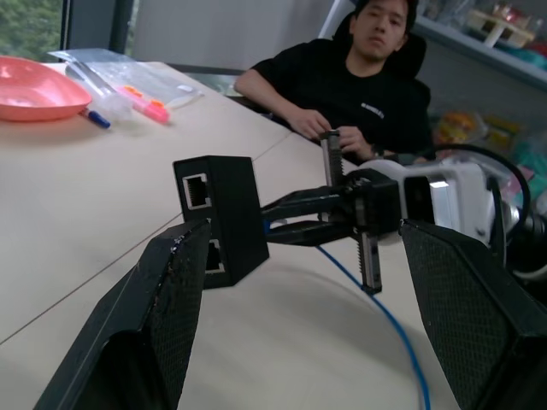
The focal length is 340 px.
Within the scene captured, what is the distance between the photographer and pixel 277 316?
297 millimetres

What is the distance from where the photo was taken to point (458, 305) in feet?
0.233

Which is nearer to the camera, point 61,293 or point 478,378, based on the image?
point 478,378

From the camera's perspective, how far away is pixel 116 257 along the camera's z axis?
27.9 cm

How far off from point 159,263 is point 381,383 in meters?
0.281

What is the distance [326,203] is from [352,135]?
730 mm

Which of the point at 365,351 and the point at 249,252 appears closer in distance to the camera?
the point at 249,252

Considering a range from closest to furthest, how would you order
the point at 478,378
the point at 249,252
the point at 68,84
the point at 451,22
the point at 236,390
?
the point at 478,378
the point at 249,252
the point at 236,390
the point at 68,84
the point at 451,22

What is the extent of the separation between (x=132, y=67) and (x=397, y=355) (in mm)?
662

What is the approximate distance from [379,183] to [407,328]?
214mm

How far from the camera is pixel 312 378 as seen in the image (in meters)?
0.260

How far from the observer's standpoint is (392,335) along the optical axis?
339 millimetres

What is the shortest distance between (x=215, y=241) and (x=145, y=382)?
8.6cm

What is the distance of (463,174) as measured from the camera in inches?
8.04

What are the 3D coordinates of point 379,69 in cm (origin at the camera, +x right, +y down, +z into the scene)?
(32.7, -42.1, 102.2)

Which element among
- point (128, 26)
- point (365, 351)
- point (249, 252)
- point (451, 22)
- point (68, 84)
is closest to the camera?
point (249, 252)

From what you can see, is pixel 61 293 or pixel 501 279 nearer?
pixel 501 279

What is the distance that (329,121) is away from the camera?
3.302 feet

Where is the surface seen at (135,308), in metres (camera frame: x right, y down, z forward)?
(-0.025, 0.018, 0.060)

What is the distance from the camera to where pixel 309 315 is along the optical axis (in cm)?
31.4

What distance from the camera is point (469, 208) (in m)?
0.204

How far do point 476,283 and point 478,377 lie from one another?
18mm

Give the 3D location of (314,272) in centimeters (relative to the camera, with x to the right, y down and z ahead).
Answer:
(4.6, 7.1, 37.0)
